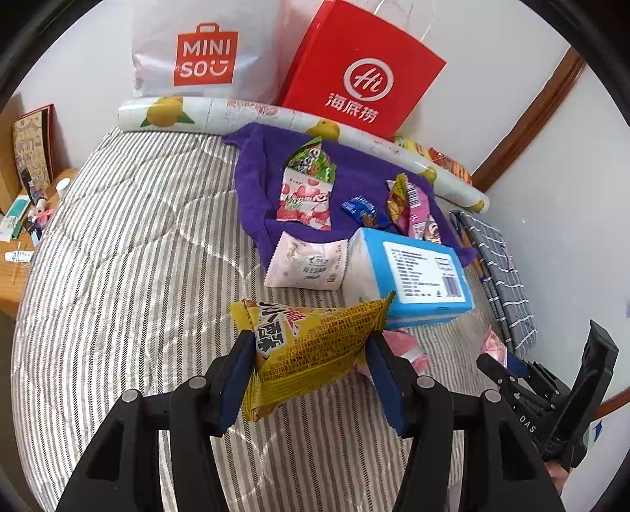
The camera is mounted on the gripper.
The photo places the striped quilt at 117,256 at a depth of 17.3 centimetres.
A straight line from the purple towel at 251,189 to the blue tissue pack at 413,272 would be 17.8 centimetres long.
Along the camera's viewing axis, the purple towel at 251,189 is 22.3 centimetres out.
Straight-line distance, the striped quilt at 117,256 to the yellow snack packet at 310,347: 20.1 centimetres.
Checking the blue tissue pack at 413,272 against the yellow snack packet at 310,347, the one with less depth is the yellow snack packet.
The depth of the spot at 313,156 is 28.5 centimetres.
